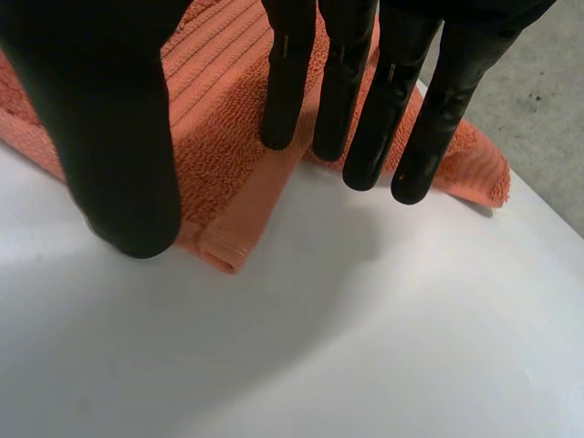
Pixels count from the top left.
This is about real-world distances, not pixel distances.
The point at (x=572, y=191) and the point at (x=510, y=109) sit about 12.6 centimetres from each other.
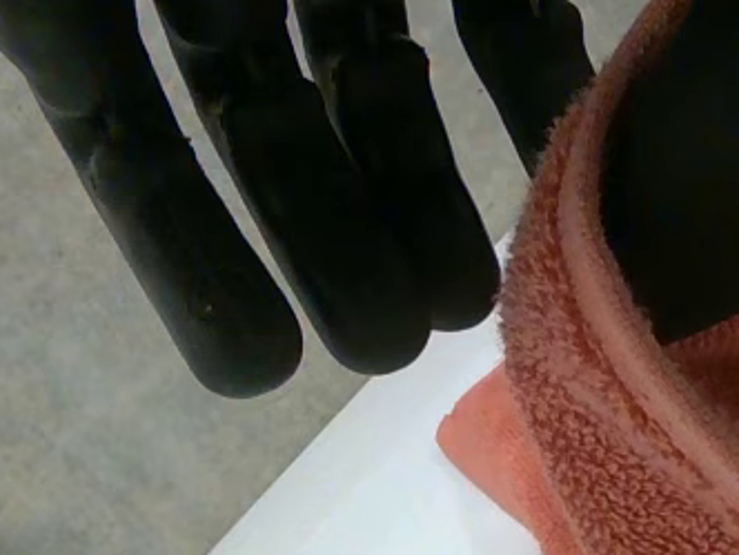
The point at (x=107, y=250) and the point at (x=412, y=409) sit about 25.6 centimetres from each other.
